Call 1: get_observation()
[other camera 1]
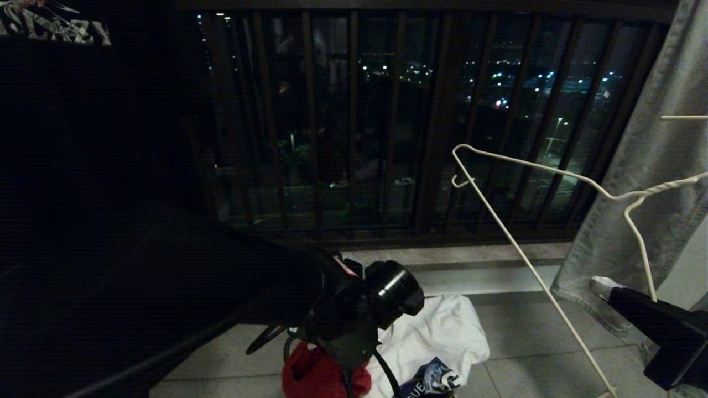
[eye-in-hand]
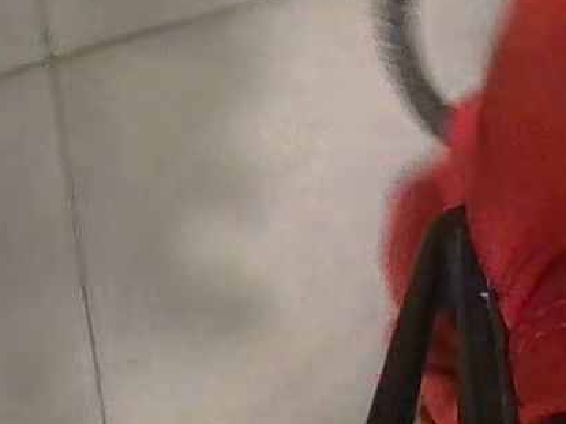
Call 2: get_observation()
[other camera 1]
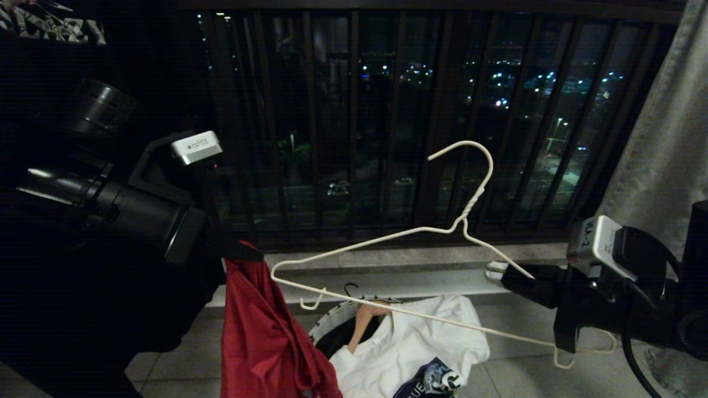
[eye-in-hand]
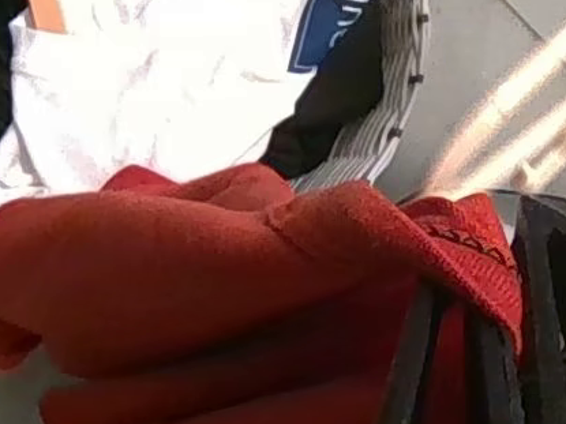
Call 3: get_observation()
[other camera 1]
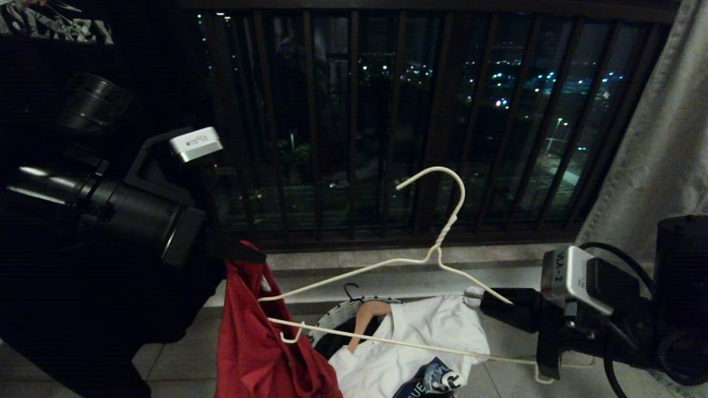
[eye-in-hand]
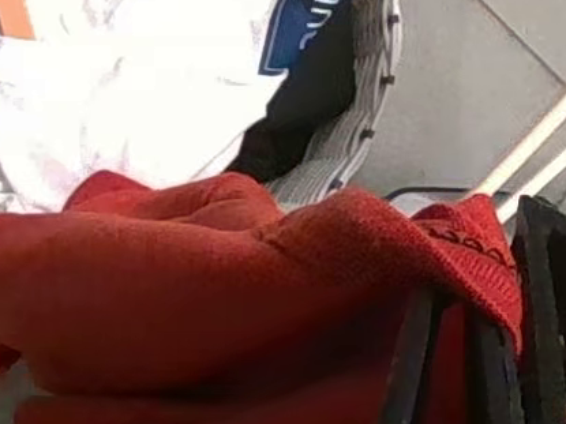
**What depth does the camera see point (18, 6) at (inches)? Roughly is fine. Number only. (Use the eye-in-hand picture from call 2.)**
23

